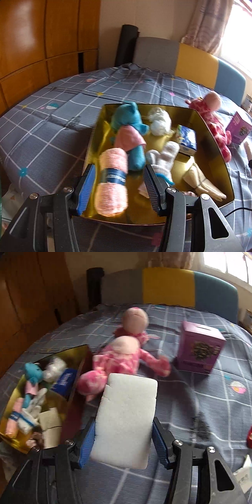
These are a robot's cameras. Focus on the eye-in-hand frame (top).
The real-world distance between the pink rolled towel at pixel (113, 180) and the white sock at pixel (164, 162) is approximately 96 mm.
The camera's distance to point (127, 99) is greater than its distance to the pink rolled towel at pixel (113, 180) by 299 mm.
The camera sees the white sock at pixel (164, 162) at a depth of 200 mm.
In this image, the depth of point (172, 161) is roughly 204 mm.
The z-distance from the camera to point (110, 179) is 169 mm.
